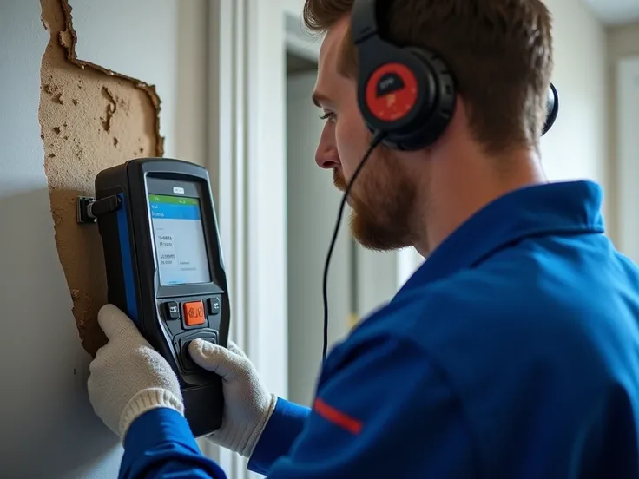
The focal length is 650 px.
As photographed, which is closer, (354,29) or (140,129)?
(354,29)

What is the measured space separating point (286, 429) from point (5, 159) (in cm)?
49

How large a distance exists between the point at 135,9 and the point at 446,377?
2.27 feet

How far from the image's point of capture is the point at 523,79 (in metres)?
0.63

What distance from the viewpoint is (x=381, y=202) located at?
2.25 feet

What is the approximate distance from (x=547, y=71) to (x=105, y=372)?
58 centimetres

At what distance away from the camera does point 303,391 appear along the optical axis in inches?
69.1

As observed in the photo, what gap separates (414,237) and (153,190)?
33 centimetres

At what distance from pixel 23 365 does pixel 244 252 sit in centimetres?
39

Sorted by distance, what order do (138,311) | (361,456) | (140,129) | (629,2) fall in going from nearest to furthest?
(361,456), (138,311), (140,129), (629,2)

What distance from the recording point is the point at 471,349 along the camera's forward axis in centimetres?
47

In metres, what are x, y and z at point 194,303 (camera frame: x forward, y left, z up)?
(0.82, 0.16, -0.08)

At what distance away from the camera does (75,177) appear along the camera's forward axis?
2.68 feet

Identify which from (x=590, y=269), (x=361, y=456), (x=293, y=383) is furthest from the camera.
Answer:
(x=293, y=383)

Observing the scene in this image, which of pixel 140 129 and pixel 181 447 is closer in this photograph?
pixel 181 447

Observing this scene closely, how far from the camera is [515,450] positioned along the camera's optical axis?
0.47 m

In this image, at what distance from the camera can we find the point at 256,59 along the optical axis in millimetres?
1074

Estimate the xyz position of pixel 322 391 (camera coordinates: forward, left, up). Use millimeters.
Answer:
(547, -3, -128)

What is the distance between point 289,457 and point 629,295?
0.33m

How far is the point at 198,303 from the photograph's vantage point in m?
0.82

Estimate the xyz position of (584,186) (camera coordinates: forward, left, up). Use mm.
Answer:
(605, -247, 50)

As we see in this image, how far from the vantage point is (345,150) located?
28.3 inches

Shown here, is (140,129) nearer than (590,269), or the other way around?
(590,269)
